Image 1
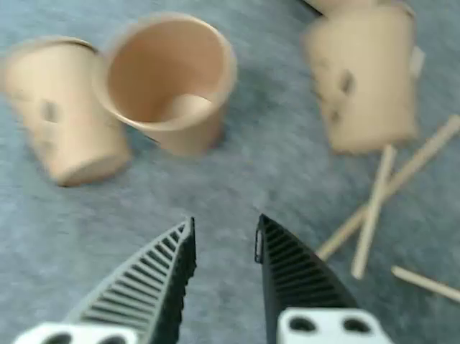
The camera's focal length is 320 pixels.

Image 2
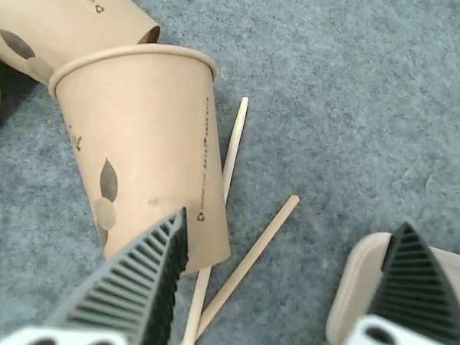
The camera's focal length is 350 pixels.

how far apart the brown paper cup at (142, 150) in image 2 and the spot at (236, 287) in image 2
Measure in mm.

98 mm

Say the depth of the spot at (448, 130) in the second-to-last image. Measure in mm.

243 mm

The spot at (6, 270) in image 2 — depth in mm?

164 mm

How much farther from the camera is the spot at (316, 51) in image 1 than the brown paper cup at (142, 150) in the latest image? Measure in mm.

87 mm

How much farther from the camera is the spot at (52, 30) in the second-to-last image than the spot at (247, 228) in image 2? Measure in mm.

75 mm

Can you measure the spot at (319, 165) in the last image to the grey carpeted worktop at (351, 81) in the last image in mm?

69 mm

